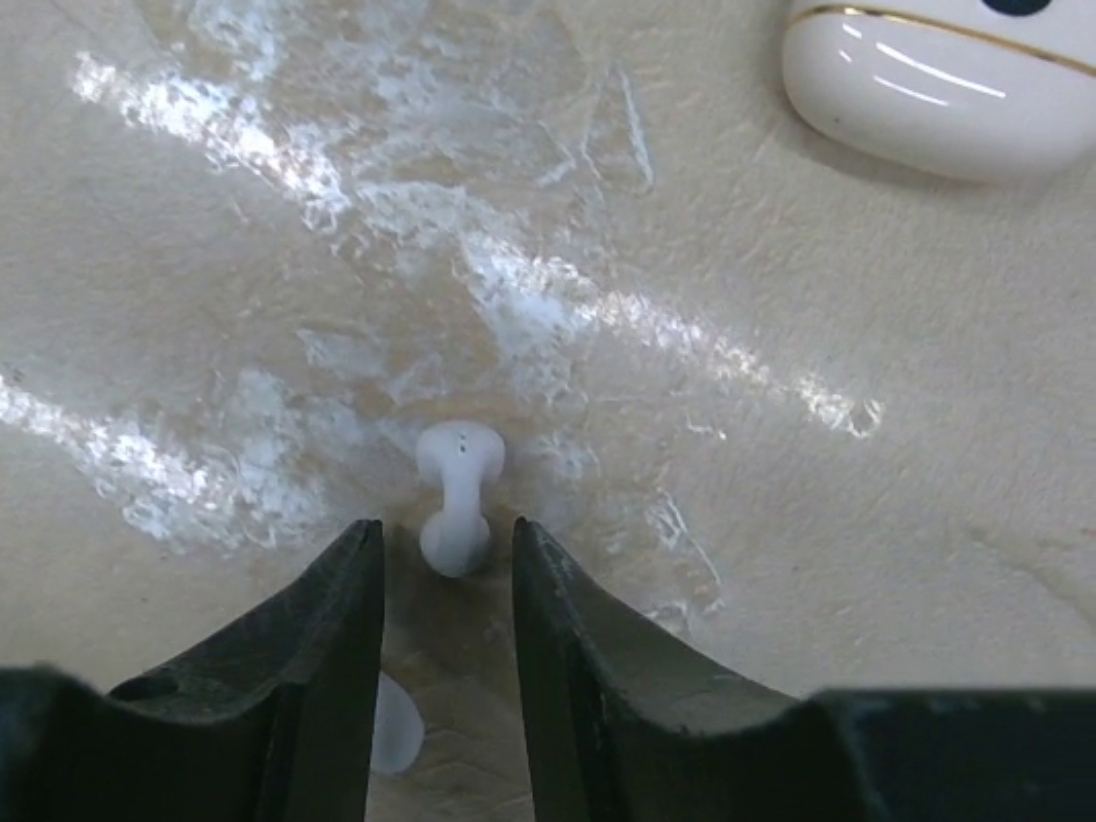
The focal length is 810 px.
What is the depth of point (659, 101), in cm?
14.4
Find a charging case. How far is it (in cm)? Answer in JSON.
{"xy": [938, 54], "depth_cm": 12.0}
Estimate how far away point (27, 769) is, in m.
0.03
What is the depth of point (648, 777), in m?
0.05
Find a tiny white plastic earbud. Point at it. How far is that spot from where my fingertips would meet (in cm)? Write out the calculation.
Where the fingertips would meet: pixel (446, 539), depth ≈ 14.9 cm
Tiny white plastic earbud: pixel (459, 455), depth ≈ 15.2 cm
Ahead = object depth − fingertip depth = 15.2 − 14.9 = 0.3 cm
Right of the fingertips ≈ 0.2 cm
Down from the fingertips ≈ -1.5 cm
Distance = √(ahead² + right² + down²) = √(0.3² + 0.2² + (-1.5)²) = 1.5 cm
